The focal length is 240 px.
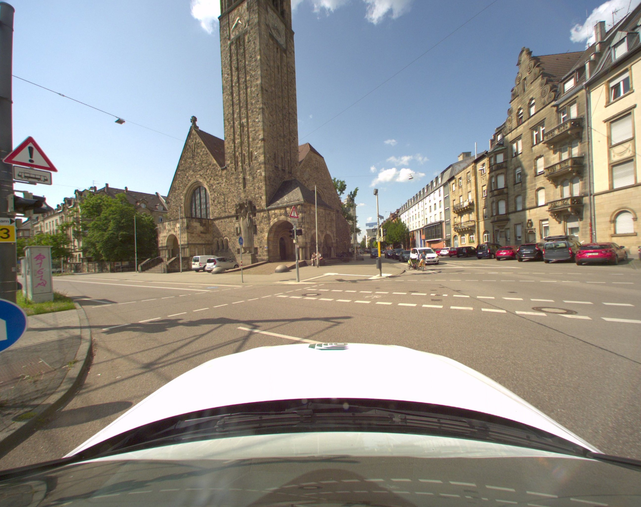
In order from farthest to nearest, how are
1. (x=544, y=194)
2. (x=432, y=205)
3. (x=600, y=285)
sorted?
(x=432, y=205) > (x=544, y=194) > (x=600, y=285)

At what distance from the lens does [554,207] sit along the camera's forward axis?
80.8 ft

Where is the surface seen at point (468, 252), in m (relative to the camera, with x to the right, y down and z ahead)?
(20.23, 0.13, 33.86)

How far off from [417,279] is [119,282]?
21891mm

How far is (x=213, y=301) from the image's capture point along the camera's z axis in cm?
877

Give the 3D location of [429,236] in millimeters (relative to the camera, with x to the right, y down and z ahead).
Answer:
(28074, -4268, 64527)

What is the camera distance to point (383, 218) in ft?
56.4

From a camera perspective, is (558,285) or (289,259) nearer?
(558,285)

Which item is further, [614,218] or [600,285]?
[614,218]

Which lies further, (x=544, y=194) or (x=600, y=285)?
(x=544, y=194)

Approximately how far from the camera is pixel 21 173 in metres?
5.62

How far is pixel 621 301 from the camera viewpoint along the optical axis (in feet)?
20.6

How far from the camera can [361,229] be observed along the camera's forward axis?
243 feet

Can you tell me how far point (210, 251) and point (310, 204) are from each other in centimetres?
1667

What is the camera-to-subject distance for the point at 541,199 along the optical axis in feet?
90.9

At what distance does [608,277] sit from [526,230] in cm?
2347

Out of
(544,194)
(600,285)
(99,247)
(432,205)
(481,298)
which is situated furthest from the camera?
(432,205)

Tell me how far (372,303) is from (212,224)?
31.7 metres

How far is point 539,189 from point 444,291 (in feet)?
96.3

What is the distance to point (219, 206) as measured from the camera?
32586mm

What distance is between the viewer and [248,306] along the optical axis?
7.39 metres

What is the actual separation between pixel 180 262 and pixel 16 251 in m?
53.4

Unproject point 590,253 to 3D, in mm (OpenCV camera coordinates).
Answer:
(17577, 112, 15880)
